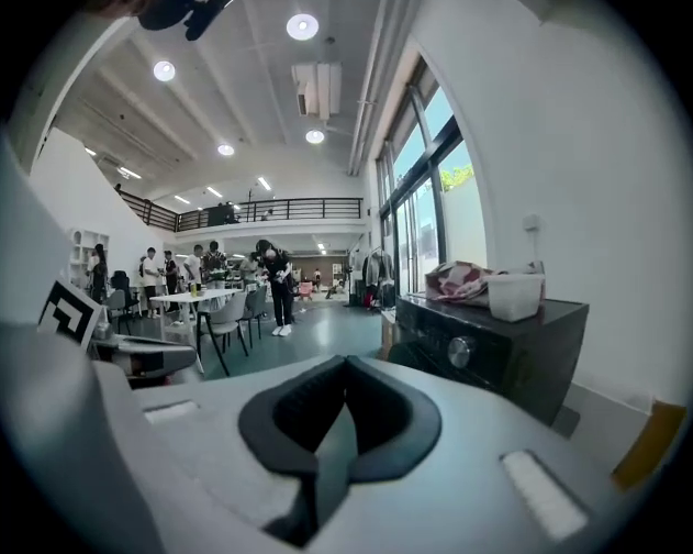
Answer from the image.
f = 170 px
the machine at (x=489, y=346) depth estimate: 0.7 ft
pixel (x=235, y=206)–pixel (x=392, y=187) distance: 18.4 ft
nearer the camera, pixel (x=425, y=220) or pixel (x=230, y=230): pixel (x=425, y=220)
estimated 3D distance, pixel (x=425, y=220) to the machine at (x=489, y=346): 8.9 ft
